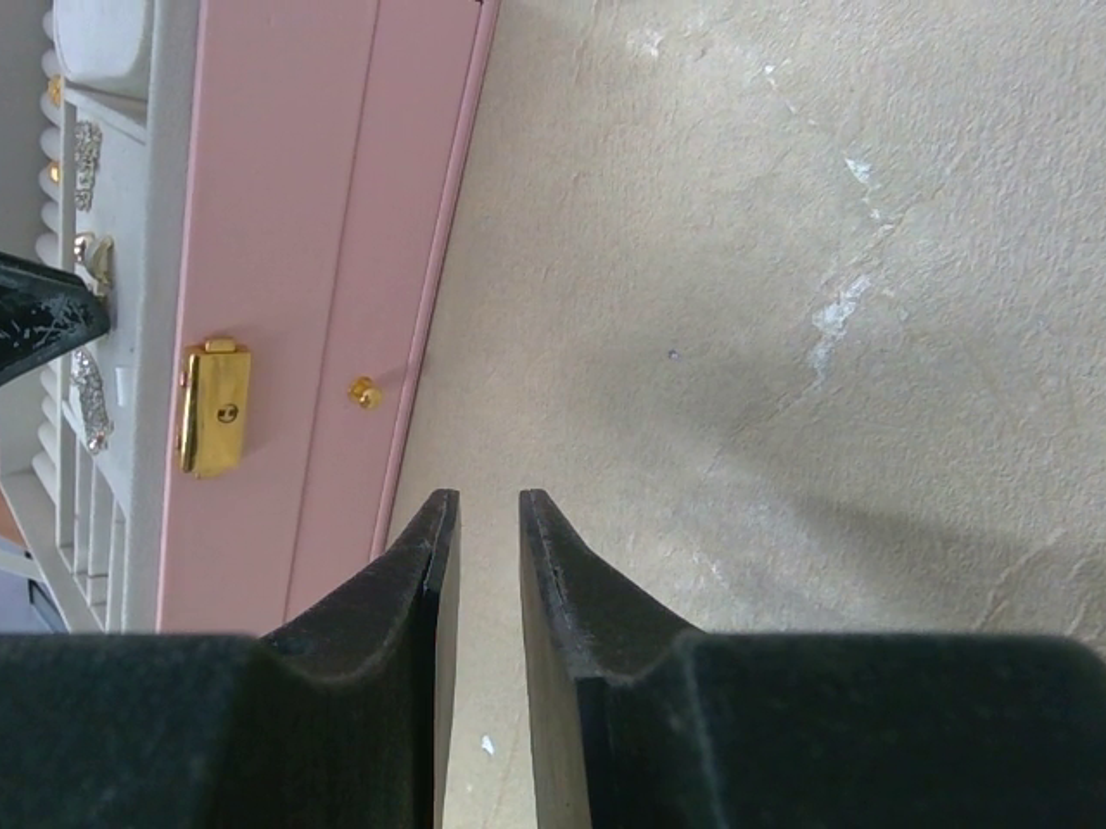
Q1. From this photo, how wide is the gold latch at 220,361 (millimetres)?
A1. 16

